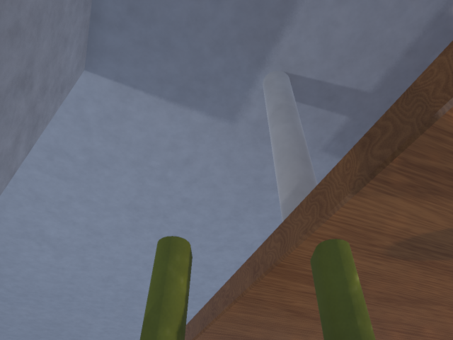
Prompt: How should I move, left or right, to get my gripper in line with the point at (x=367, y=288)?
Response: right

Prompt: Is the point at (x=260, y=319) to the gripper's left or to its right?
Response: right

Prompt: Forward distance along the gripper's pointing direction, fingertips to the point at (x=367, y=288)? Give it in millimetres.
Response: 47 millimetres

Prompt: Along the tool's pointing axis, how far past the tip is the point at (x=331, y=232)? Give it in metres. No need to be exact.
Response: 0.05 metres

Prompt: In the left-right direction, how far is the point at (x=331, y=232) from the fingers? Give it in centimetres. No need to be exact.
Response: 6 centimetres to the right

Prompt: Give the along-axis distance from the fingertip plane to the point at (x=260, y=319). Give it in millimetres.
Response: 43 millimetres

